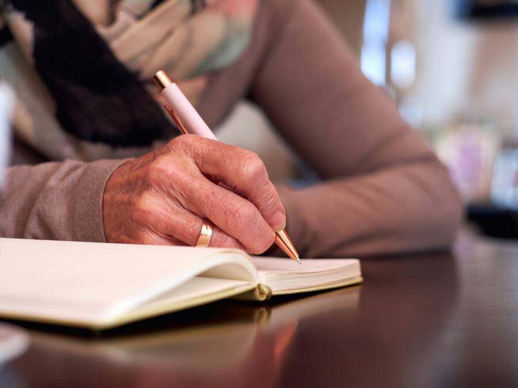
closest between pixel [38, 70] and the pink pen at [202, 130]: pink pen at [202, 130]
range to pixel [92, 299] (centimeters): 38
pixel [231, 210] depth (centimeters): 49
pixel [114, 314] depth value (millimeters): 370
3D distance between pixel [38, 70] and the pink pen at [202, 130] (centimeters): 23
